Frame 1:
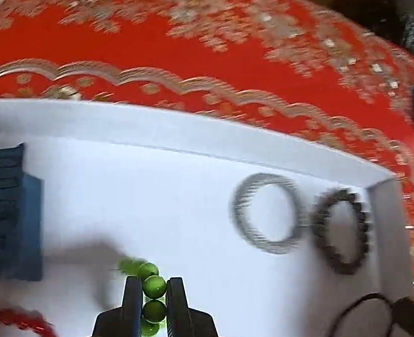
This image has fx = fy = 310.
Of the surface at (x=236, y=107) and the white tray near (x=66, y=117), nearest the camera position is the white tray near (x=66, y=117).
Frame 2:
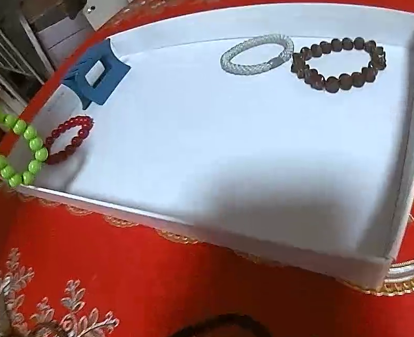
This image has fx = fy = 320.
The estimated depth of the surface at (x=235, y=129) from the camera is 20.9 cm.
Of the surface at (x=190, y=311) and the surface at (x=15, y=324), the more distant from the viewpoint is the surface at (x=15, y=324).
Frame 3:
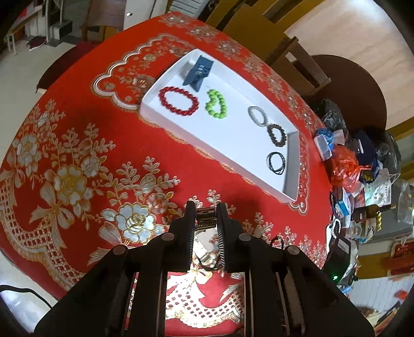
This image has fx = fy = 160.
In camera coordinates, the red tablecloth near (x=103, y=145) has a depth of 18.2 cm.
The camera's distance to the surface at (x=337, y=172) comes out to 46.1 cm.
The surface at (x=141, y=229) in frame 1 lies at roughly 17.5 cm from the camera.
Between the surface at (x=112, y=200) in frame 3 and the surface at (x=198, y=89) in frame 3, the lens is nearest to the surface at (x=112, y=200) in frame 3.
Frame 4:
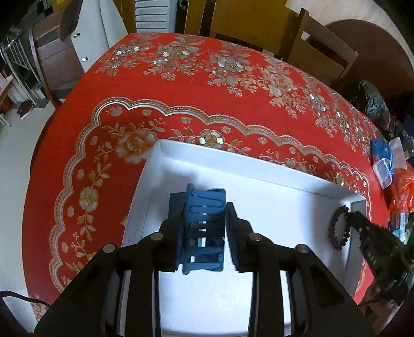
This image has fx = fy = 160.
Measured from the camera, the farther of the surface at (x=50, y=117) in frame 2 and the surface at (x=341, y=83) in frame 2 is the surface at (x=50, y=117) in frame 2.
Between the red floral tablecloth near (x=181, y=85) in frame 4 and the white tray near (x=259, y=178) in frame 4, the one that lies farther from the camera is the red floral tablecloth.
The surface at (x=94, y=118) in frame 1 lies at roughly 17.5 cm from the camera.
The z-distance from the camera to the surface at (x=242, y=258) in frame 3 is 6.6 cm.
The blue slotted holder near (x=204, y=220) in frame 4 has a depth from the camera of 10.1 cm.
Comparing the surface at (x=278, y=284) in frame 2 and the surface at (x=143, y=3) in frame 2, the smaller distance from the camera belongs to the surface at (x=278, y=284) in frame 2.
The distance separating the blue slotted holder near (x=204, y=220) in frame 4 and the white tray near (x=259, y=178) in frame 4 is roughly 9.5 cm.
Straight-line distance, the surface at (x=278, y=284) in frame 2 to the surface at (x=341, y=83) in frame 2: 13.9 cm.
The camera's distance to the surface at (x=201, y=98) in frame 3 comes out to 28.0 cm.
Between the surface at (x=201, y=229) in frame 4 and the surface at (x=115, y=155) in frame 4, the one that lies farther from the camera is the surface at (x=115, y=155) in frame 4.
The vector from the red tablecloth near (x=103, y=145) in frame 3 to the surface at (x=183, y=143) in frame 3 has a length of 11.9 cm.
